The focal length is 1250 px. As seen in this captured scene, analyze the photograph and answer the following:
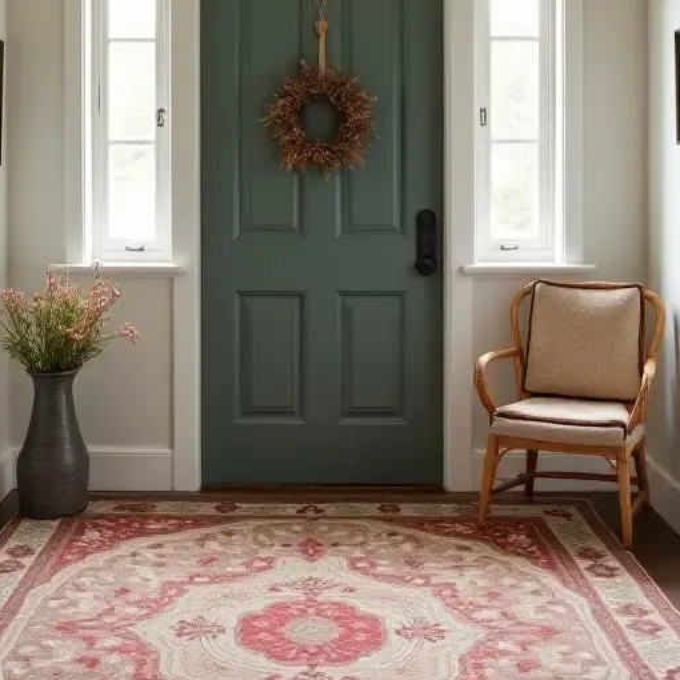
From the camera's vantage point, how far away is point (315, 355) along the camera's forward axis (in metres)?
5.12

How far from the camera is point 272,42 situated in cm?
500

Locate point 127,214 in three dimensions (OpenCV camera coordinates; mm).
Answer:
(-862, -511, 5048)

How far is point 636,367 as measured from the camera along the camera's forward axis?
4663mm

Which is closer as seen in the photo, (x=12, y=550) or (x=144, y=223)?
(x=12, y=550)

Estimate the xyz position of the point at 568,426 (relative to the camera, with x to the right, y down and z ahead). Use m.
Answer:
(0.77, 0.29, 4.30)

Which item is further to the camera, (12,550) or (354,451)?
(354,451)

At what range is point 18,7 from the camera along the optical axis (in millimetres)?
4881

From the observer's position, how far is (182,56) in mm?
4894

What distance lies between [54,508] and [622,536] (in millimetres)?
2025

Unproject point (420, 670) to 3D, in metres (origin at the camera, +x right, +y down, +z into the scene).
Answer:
(0.20, 0.83, 3.22)

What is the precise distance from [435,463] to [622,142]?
150 cm

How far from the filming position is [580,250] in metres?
4.98

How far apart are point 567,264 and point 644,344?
1.41 ft

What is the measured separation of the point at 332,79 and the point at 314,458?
5.05 ft

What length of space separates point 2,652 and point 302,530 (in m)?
1.42

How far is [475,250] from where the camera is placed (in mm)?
5029

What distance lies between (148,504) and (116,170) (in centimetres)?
134

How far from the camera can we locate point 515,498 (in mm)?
4956

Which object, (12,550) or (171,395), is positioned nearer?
(12,550)

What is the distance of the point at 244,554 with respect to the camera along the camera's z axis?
4.21 metres
